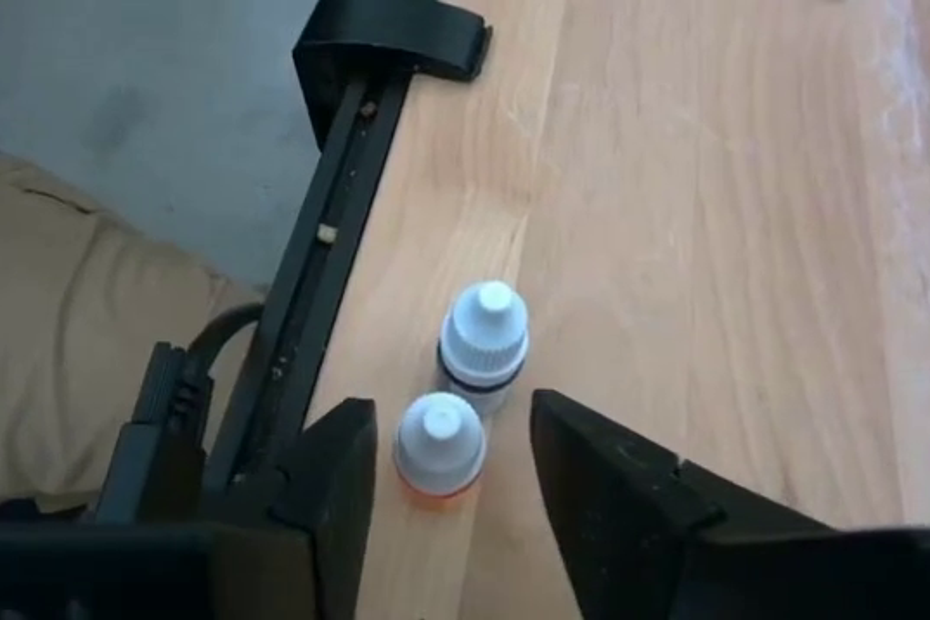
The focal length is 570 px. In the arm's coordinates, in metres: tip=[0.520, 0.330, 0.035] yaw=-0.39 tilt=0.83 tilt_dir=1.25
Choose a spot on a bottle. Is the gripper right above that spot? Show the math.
Bottle: pixel (485, 329)
Going straight down, the gripper lands at: (456, 407)
Error right in the image ≈ 0.006 m
Error up in the image ≈ 0.009 m
Image right, in the arm's axes = (cos(yaw), sin(yaw)) = (cos(-0.39), sin(-0.39)) = (0.925, -0.380)
Image up, in the arm's axes = (-sin(yaw), cos(yaw)) = (0.380, 0.925)
Move = error right * image right + error up * image up = 0.006 * (0.925, -0.380) + 0.009 * (0.380, 0.925) = (0.009, 0.006) m
New position = tip + move = (0.520, 0.330) + (0.009, 0.006) = (0.529, 0.336) m
Distance to move = sqrt(0.009^2 + 0.006^2) = 0.011 m
Lined up (within 0.02 m)? 0.011 < 0.02, so yes
